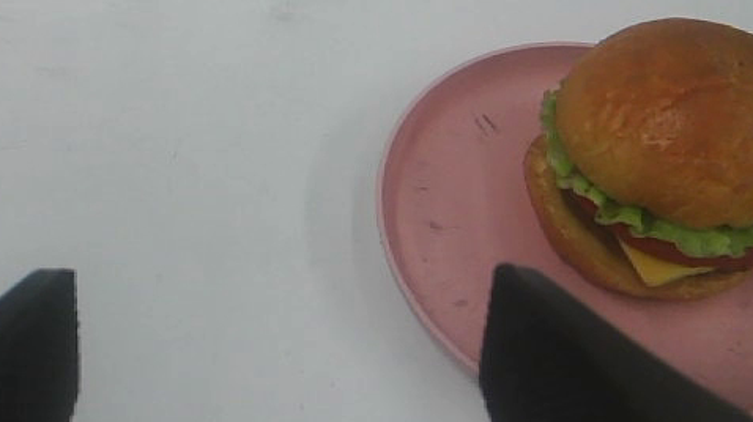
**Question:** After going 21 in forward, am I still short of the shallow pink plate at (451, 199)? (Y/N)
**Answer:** N.

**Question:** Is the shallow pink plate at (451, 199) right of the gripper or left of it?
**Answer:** Right.

